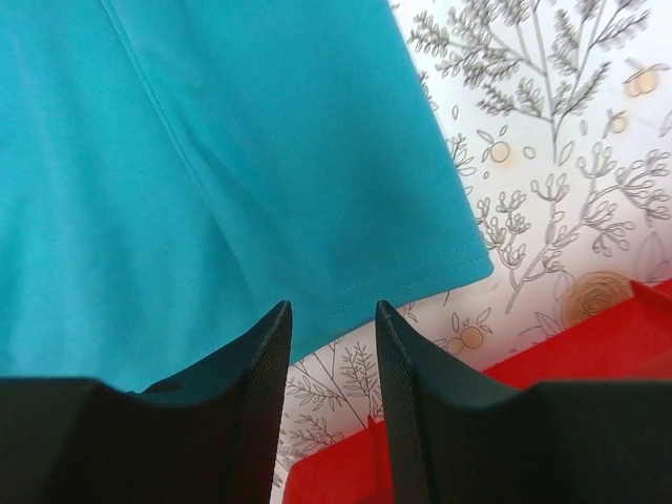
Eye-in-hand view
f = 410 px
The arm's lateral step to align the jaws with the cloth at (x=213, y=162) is 5.5 centimeters left.
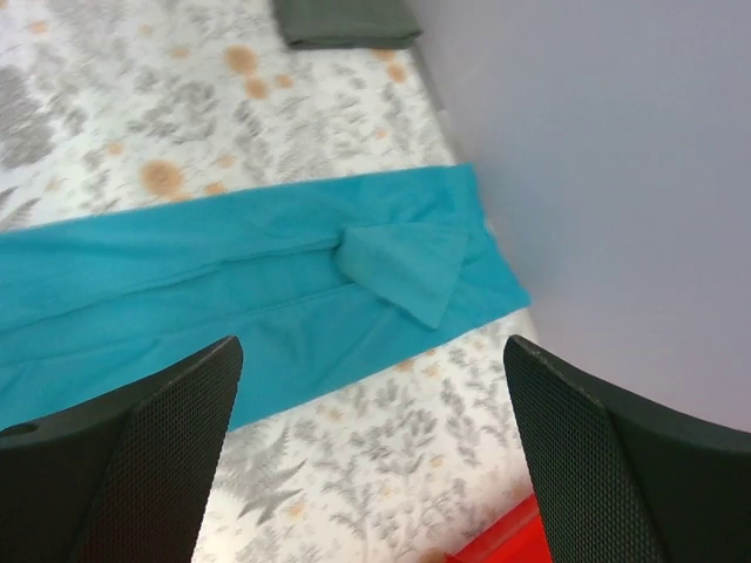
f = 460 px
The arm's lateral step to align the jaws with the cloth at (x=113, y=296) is 24.0 centimeters left.
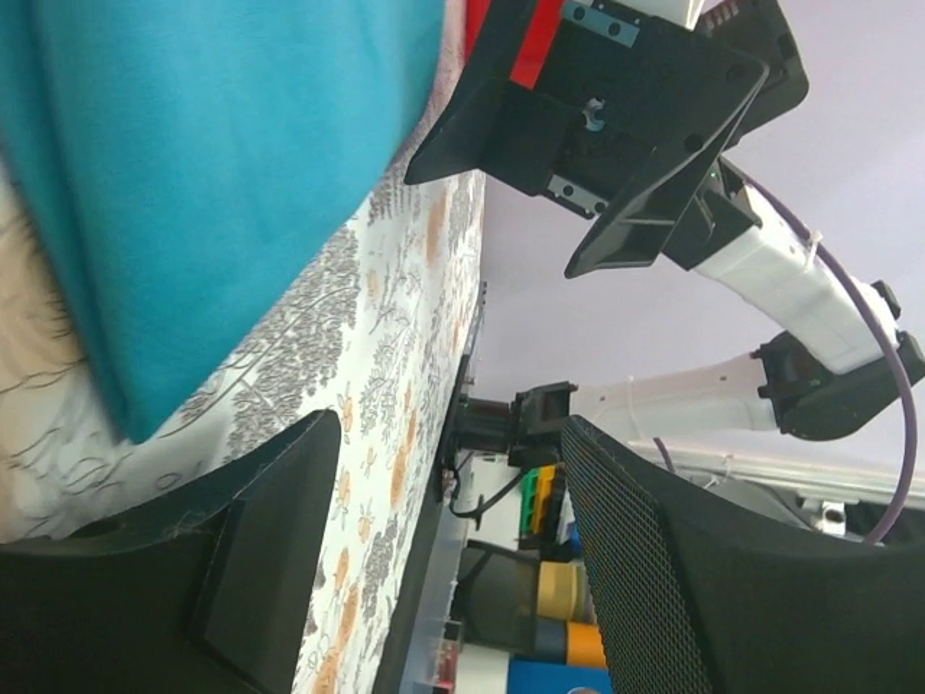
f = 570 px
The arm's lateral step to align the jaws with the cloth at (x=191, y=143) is 4.5 centimeters left.
